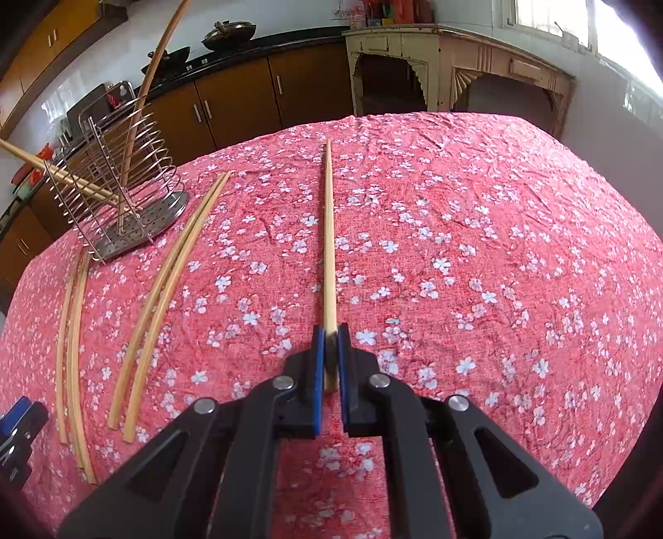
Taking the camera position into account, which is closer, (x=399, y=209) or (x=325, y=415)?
(x=325, y=415)

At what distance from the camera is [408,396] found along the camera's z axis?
70mm

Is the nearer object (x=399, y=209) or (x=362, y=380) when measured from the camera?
(x=362, y=380)

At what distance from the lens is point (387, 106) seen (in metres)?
0.85

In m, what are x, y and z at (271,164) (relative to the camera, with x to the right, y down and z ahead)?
(-0.063, -0.114, 0.252)

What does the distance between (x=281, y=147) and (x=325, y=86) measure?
1.12 meters

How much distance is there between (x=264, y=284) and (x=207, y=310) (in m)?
0.04

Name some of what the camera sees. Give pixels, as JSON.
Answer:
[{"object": "cream side table", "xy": [456, 62]}, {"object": "wire metal holder", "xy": [137, 224]}]

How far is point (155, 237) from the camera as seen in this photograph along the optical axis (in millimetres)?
203

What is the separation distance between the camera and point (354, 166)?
23.3cm

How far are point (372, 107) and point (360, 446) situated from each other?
1160 mm

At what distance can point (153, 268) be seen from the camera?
176 millimetres

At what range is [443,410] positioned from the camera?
0.215ft

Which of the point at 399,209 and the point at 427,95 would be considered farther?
the point at 427,95

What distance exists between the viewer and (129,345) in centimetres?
12.7

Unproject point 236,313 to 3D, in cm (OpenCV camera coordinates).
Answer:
(-5.6, 2.5, 14.3)

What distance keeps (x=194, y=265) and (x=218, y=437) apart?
143 millimetres

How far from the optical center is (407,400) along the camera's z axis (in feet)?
0.22
